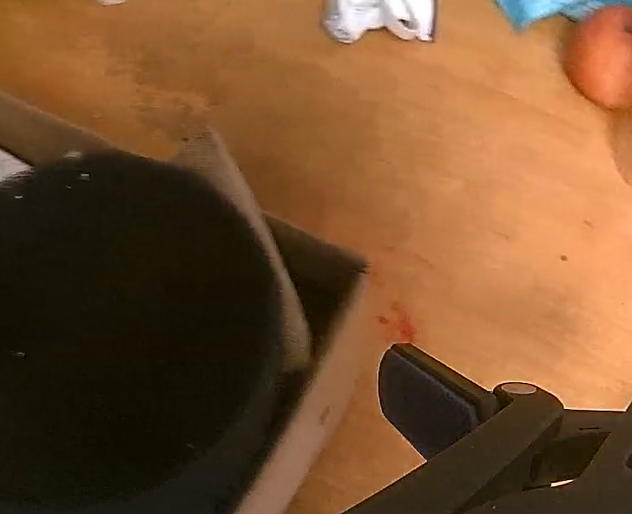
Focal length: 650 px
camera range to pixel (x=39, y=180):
20 centimeters
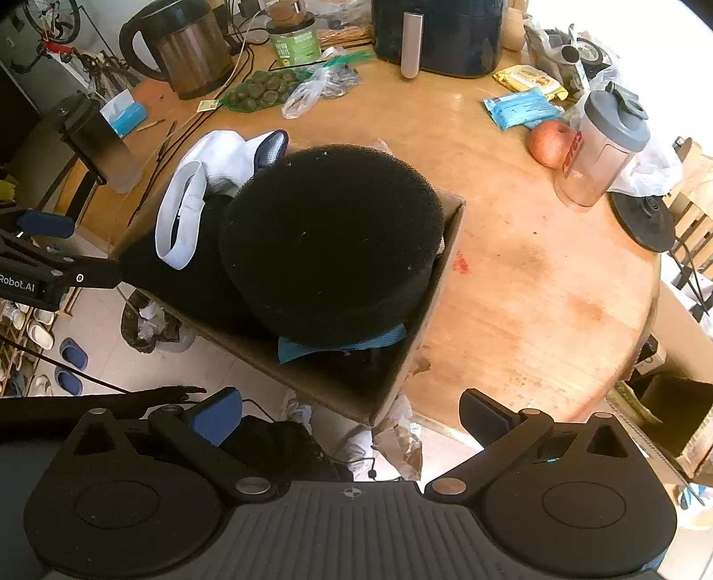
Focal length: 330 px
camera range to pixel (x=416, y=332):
19 centimeters
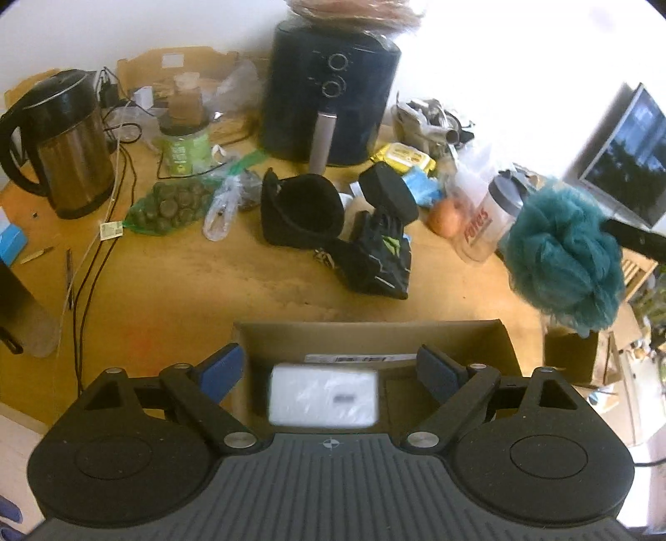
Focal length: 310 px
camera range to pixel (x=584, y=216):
17 centimeters
